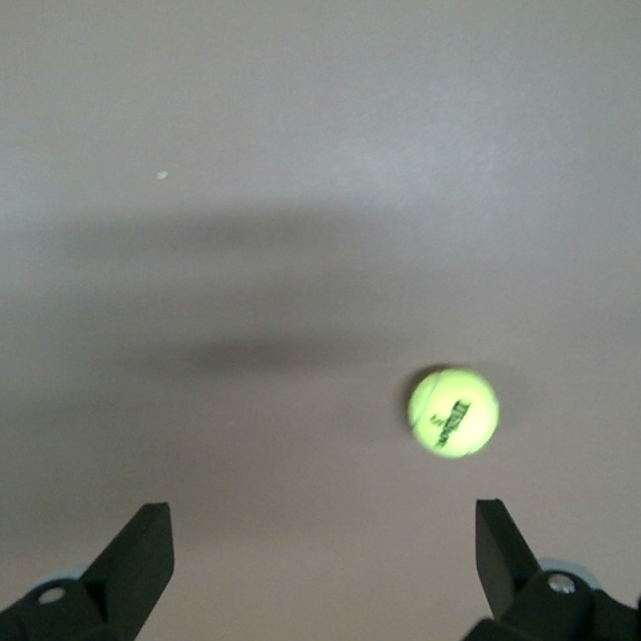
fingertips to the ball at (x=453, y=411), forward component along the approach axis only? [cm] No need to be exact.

The ball at (x=453, y=411) lies ahead of the gripper tips, along the gripper axis, by 21 centimeters.

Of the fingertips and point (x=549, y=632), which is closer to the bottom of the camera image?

Point (x=549, y=632) is closer to the bottom edge than the fingertips.

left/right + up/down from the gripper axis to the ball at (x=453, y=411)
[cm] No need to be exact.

The alignment correction needed for the ball at (x=453, y=411) in the gripper frame is 8 centimeters to the right and 3 centimeters down.

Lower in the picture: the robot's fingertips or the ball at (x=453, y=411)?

The robot's fingertips are lower in the picture.

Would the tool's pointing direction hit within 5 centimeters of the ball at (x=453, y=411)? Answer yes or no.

no

